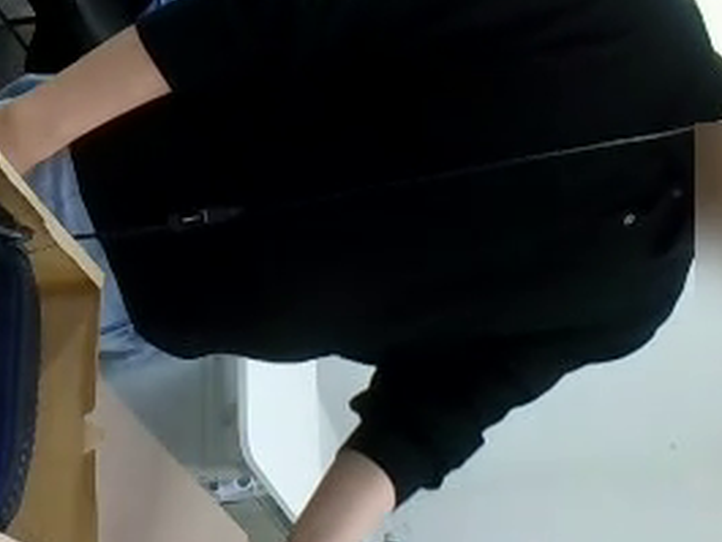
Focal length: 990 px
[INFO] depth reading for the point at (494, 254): 0.87 m.
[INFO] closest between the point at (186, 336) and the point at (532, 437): The point at (186, 336).
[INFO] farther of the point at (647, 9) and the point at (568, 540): The point at (568, 540).
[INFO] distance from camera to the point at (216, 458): 1.65 m.
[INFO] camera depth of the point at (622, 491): 3.70 m.
